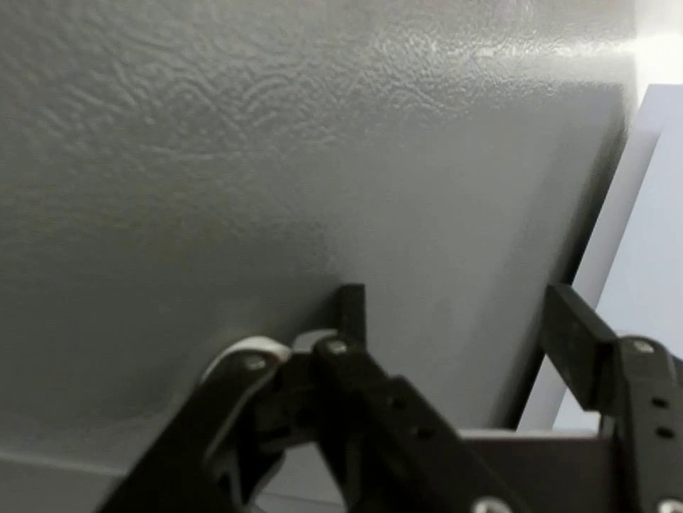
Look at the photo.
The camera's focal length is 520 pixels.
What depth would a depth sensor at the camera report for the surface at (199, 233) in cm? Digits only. 12.3
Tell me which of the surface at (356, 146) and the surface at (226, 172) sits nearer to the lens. surface at (226, 172)
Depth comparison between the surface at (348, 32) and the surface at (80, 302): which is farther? surface at (348, 32)
